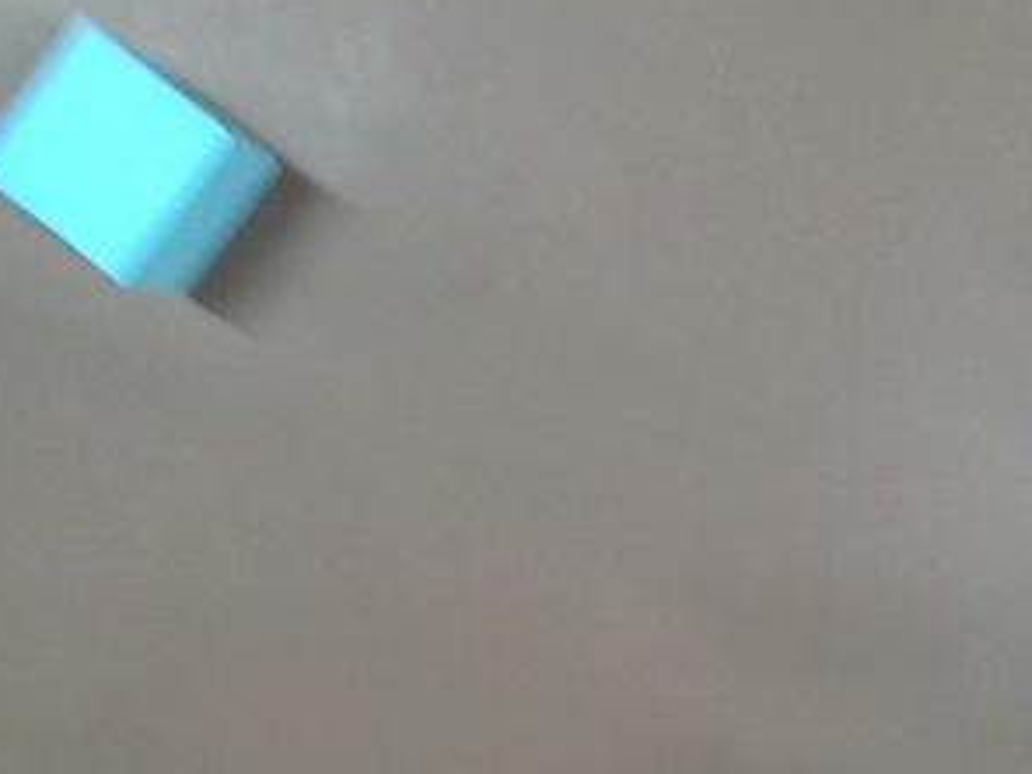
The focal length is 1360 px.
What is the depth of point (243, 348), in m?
0.485
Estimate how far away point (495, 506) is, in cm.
48.8
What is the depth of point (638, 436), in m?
0.486
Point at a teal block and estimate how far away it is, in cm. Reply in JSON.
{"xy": [124, 159], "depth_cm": 42.1}
